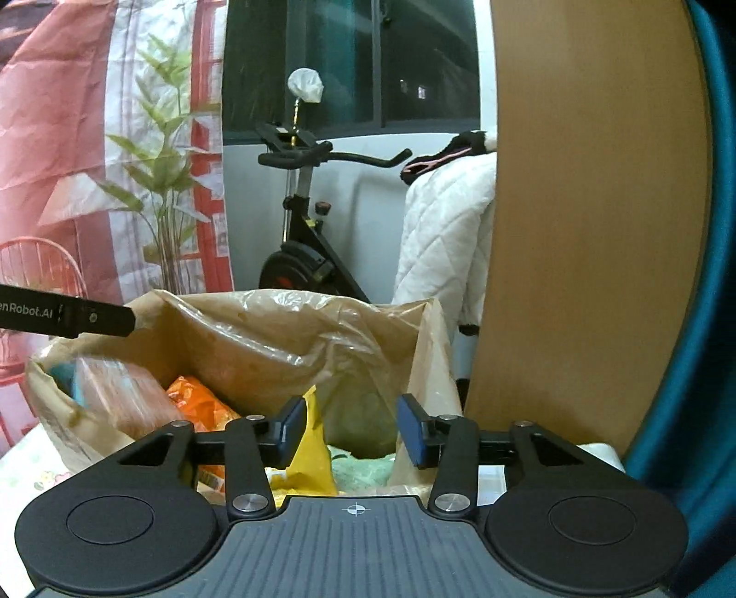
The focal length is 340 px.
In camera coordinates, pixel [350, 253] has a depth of 1.477 meters.
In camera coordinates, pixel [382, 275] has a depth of 1.408 meters.
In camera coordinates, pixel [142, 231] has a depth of 0.884 meters.
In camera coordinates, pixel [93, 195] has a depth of 0.726 meters.
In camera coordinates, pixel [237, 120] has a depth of 1.431 meters.
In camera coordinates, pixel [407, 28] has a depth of 1.132 meters.
